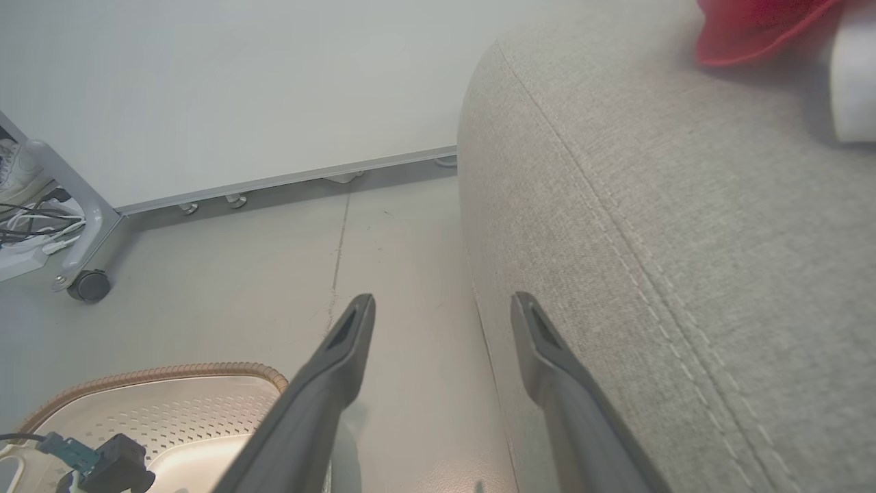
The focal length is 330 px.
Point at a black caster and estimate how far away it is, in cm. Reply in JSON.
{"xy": [89, 288], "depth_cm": 61.5}
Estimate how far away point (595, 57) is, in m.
0.20
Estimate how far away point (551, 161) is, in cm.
17.2
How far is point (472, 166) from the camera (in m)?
0.28
